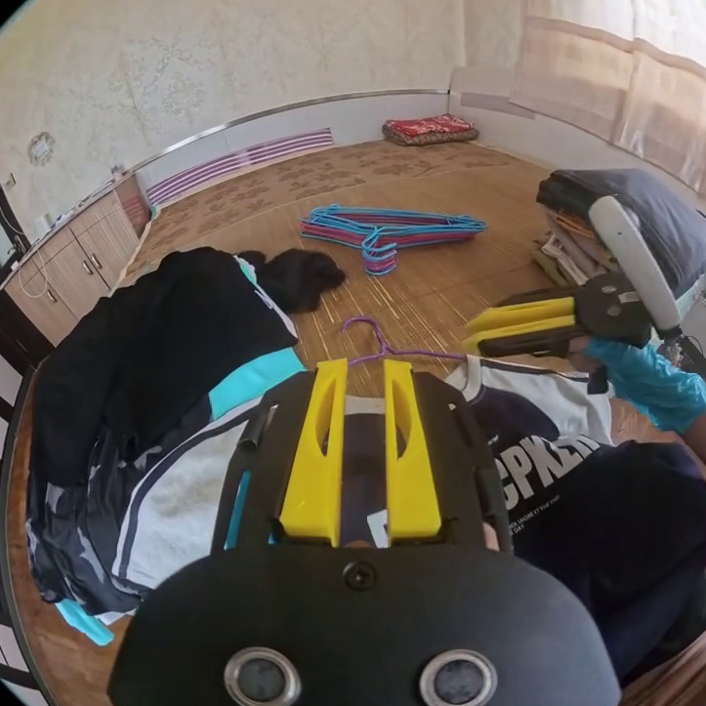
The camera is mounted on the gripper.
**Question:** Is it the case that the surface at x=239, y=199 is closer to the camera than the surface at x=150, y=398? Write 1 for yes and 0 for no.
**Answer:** 0

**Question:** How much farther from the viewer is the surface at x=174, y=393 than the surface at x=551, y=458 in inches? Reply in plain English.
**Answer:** 3.1 inches, approximately.

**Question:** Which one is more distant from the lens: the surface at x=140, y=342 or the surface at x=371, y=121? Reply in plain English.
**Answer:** The surface at x=371, y=121 is farther.

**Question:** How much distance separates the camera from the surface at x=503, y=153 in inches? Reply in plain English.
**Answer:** I'd say 49.3 inches.

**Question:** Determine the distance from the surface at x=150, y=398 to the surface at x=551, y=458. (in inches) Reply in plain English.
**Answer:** Around 21.6 inches.

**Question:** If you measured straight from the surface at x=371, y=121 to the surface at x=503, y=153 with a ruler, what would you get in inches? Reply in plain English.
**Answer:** Close to 37.3 inches.

